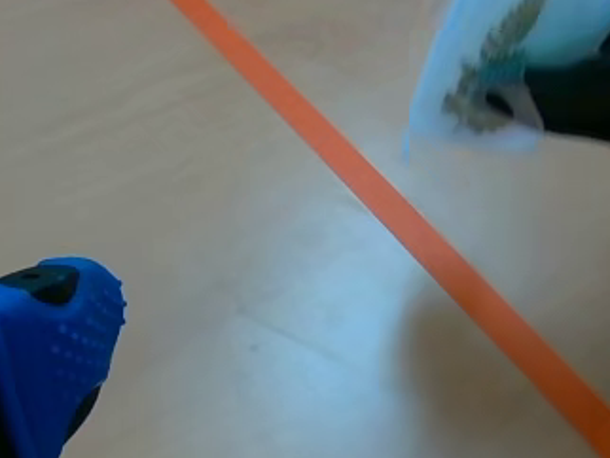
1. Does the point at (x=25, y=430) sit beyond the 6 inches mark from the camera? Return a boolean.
false
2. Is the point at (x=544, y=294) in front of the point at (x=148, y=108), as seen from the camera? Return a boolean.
true
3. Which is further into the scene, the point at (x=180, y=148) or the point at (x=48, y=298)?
the point at (x=180, y=148)
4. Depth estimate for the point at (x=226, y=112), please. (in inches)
approximately 17.1 inches
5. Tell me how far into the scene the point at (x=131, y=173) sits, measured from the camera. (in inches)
approximately 16.0 inches
